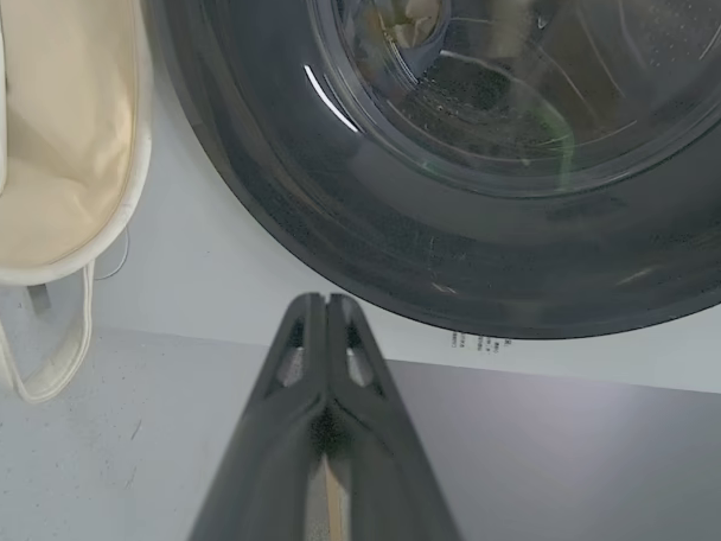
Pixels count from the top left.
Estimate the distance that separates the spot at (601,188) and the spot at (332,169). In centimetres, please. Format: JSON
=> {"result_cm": 17.3}
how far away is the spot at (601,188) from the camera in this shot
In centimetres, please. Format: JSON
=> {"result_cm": 36.9}
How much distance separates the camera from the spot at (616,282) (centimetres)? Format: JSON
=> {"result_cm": 34.8}
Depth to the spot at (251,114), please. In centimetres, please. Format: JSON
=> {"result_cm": 35.0}
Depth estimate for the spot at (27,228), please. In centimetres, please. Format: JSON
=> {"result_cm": 31.3}
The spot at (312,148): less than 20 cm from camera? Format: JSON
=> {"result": false}
